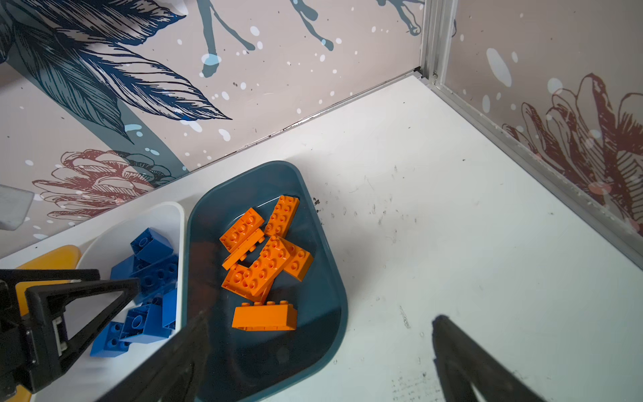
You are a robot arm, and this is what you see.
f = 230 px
What is the true 3D distance from the surface at (484, 95) to the teal tub at (313, 347)? (in centimeters) Return JSON.
Answer: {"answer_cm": 46.1}
How far away from the viewer does the teal tub at (313, 347) sit? (in centimeters) Return JSON.
Answer: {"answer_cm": 24.1}
between the surface at (55, 376) and the surface at (279, 115) which is further from camera
Return JSON.
Answer: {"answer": "surface at (279, 115)"}
Quick one: depth of the surface at (552, 295)? (in centimeters) Return JSON.
Answer: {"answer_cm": 21.7}
